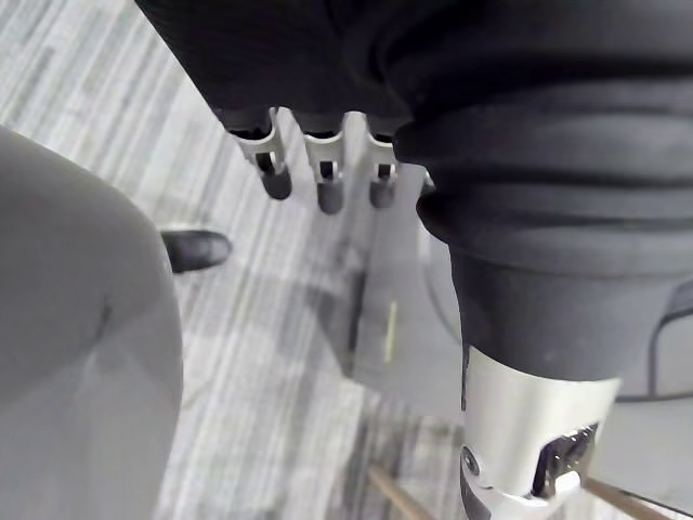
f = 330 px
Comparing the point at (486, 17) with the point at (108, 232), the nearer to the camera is the point at (486, 17).
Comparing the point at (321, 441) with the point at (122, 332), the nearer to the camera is the point at (122, 332).
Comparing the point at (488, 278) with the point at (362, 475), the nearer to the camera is the point at (488, 278).
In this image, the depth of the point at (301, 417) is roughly 0.588 m.
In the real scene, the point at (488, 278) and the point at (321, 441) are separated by 0.622 m, point to point.
